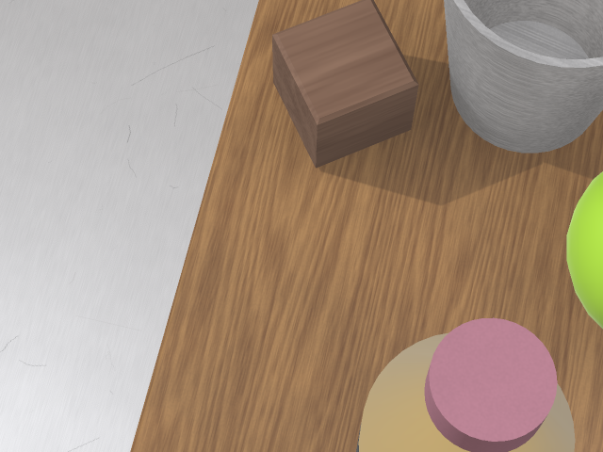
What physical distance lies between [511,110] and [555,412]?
0.165 metres

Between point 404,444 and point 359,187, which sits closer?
point 404,444

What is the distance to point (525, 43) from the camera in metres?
0.568

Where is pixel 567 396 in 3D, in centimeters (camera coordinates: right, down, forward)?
(9.4, 6.1, 51.9)

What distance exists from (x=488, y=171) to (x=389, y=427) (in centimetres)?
19.5

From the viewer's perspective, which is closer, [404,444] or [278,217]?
[404,444]

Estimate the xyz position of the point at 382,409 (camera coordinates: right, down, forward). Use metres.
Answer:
(0.021, 0.048, 0.382)

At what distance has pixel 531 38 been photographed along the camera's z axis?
0.568m

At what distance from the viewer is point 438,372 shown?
1.126ft

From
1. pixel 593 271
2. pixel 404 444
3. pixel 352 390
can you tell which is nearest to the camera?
pixel 404 444

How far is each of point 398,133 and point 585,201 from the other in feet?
0.287

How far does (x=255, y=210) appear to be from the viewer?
21.45 inches

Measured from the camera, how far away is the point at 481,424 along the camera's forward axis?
1.111 ft

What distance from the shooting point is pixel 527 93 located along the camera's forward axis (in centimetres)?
49.4

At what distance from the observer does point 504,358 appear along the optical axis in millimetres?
345

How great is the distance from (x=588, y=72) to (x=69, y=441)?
86.1 cm

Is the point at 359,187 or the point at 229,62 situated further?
the point at 229,62

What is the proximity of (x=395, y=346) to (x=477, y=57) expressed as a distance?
10.8 cm

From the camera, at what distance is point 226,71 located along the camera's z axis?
138.3cm

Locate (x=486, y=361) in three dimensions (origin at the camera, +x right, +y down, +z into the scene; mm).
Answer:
(44, 32, 344)

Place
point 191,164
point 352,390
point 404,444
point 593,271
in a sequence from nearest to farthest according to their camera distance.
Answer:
point 404,444 → point 593,271 → point 352,390 → point 191,164

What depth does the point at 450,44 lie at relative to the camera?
0.516 m

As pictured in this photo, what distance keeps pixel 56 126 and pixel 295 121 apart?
0.840 meters
